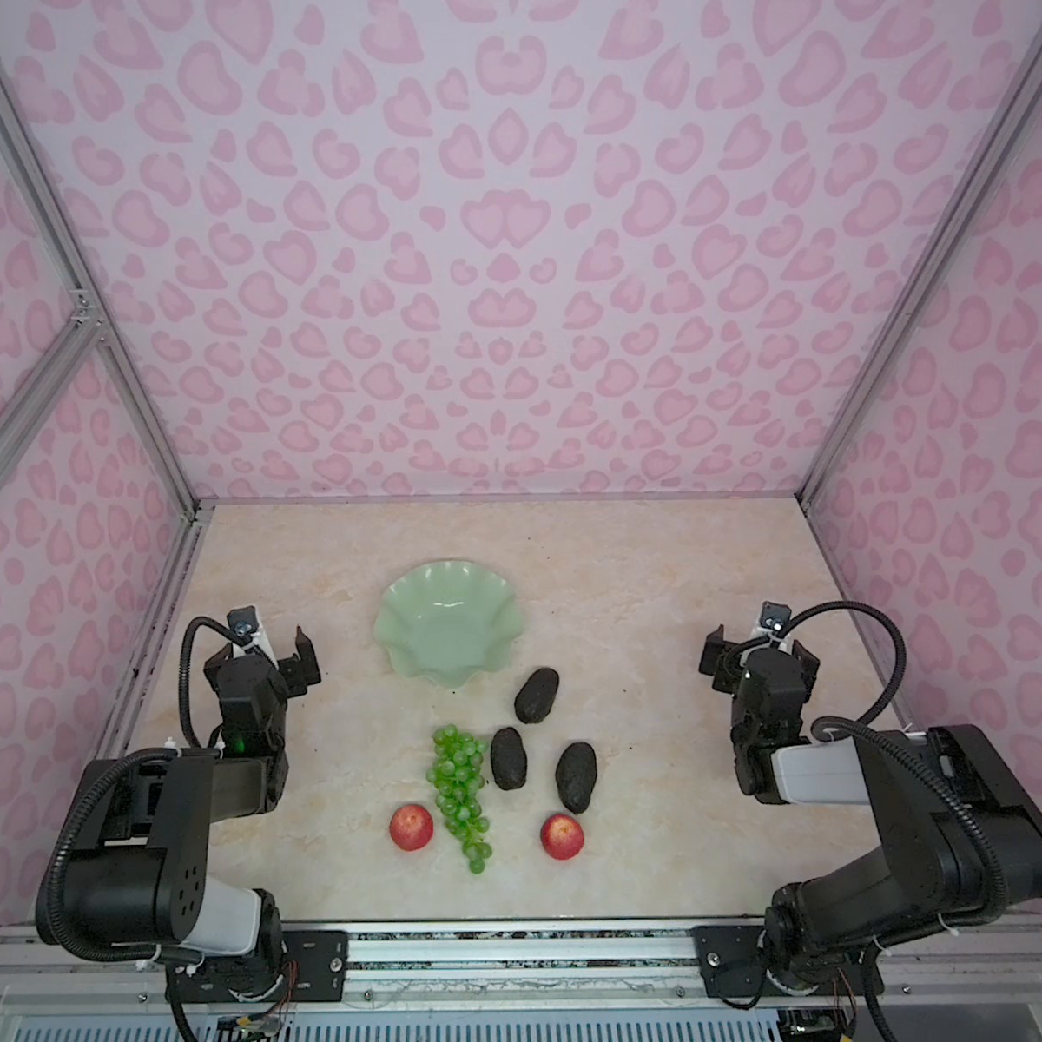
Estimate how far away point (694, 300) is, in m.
0.971
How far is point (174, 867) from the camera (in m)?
0.446
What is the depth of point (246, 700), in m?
0.693
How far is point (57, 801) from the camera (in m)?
0.893
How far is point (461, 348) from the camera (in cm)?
103.4
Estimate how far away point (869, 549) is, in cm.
110.6
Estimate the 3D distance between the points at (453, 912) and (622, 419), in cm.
81.2
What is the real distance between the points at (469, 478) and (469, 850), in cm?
67.0
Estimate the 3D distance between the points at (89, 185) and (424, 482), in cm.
66.5
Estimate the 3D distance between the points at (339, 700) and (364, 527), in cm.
35.0
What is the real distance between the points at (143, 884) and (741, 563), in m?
1.013
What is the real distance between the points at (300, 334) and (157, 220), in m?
0.235
